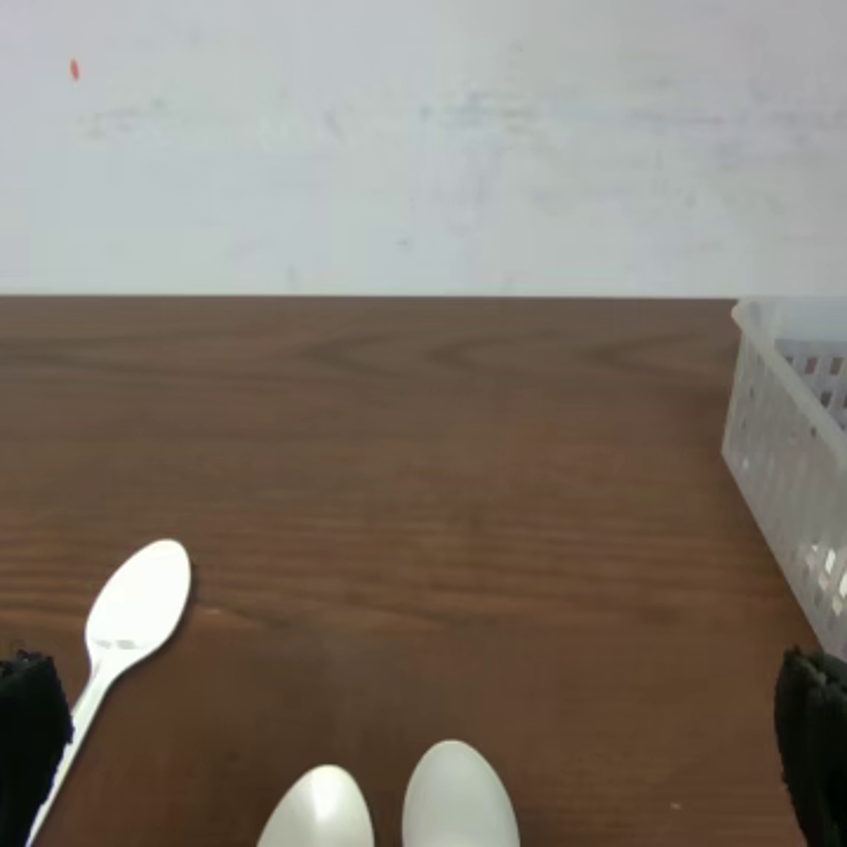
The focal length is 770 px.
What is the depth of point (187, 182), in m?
0.57
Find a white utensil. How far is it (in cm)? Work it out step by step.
Location: (457, 810)
Endpoints: (408, 794), (507, 794)
Size in the image = 507 - 408 = 99 px
Actual size ≈ 3.3 cm
Distance = focal length · actual size / size in the image = 770 · 3.3 / 99 = 25.7 cm
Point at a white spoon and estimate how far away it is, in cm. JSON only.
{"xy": [142, 598], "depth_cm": 32.1}
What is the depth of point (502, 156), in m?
0.56
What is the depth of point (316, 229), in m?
0.59
